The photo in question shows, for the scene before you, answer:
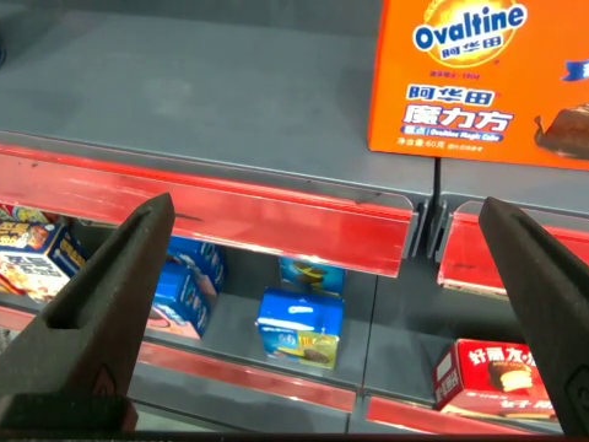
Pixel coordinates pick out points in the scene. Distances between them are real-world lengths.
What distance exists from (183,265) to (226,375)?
0.18 m

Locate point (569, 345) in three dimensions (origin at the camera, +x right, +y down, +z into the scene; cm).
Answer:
(5.7, 2.6, 8.2)

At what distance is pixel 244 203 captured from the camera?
22.3cm

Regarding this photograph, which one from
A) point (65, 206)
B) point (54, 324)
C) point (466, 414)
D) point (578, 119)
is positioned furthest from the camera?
point (466, 414)

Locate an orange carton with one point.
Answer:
(530,80)

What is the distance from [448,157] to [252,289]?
46.1cm

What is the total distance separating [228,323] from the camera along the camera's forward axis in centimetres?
60.4

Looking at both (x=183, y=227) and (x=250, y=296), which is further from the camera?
(x=250, y=296)

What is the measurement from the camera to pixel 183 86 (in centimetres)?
27.0

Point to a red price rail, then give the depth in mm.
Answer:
(216, 184), 222 mm

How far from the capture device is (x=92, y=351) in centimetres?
7.4

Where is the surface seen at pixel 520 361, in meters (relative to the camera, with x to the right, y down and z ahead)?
(0.254, 0.158, 0.447)

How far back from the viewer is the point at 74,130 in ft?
0.82

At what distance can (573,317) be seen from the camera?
8.0 cm

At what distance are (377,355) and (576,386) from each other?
20.57 inches

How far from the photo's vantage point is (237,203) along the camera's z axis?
22.5 centimetres

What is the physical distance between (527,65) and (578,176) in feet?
0.25

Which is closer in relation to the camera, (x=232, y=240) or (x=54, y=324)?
(x=54, y=324)

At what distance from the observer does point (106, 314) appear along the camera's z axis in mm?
79
